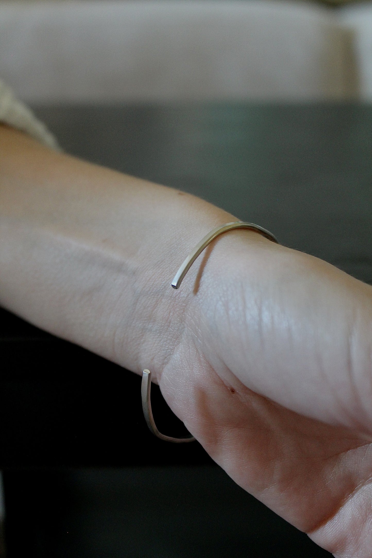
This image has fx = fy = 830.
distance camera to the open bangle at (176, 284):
214 millimeters
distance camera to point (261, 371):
205 millimeters
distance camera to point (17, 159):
266 millimeters
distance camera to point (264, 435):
224 millimeters
